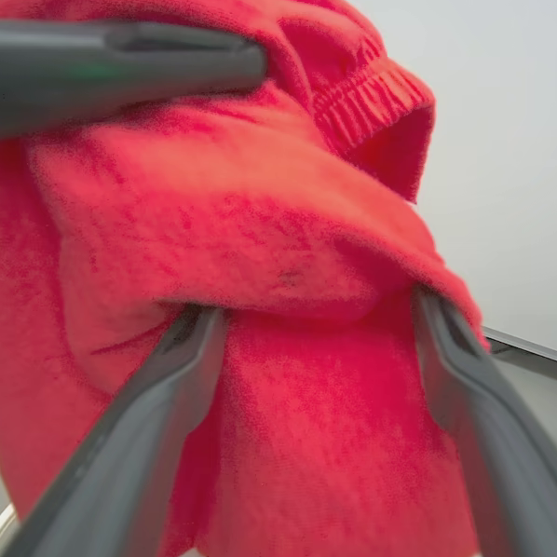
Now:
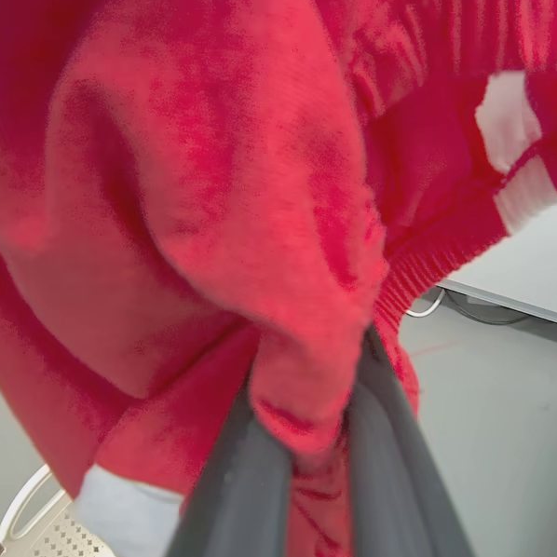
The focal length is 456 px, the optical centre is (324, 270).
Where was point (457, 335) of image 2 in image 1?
hidden
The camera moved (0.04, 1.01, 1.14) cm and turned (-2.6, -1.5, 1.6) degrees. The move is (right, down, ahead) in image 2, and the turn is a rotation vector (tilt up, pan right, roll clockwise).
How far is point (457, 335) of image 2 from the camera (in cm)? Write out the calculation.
Match in image 1: hidden, so can't triangulate
Depth by eye ≈ 78.8 cm
